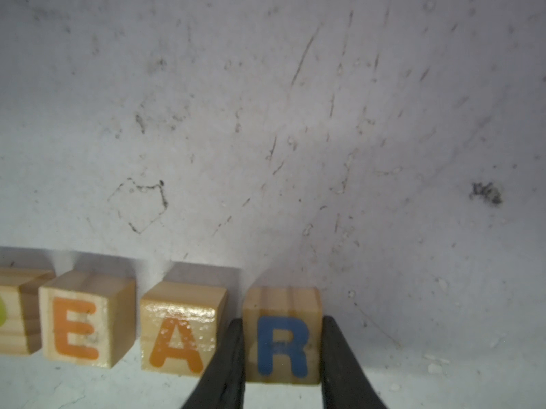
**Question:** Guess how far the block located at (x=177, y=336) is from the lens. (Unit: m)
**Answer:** ~0.092m

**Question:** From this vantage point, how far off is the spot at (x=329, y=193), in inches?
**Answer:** ~3.6in

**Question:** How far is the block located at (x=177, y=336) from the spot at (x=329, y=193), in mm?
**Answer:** ~80mm

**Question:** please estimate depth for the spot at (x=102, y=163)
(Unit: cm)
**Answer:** ~9.7cm

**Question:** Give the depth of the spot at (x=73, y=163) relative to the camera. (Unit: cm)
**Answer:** ~9.8cm

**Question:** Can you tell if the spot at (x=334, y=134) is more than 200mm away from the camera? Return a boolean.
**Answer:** false

